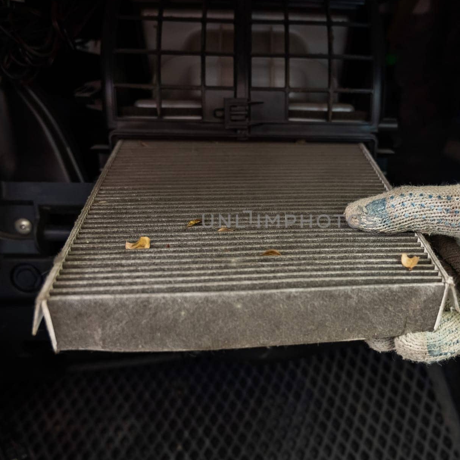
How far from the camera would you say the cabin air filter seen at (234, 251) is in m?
0.283
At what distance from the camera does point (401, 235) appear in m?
0.296
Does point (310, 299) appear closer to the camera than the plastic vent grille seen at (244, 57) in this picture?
Yes
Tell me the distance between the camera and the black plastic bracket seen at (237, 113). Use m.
0.412
